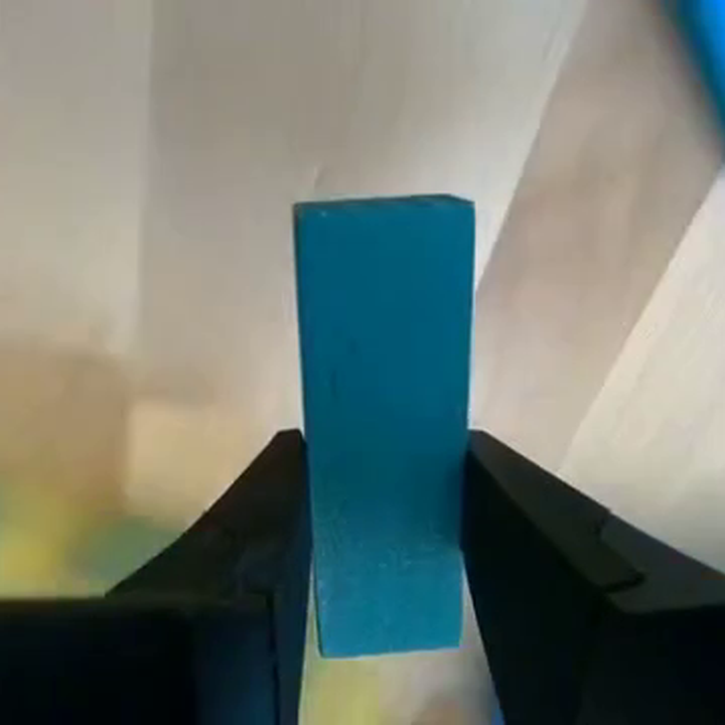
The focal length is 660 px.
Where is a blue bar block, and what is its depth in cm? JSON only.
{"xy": [383, 248], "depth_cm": 8.3}
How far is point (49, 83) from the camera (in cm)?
15.4
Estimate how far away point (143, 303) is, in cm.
18.6
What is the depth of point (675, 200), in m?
0.163
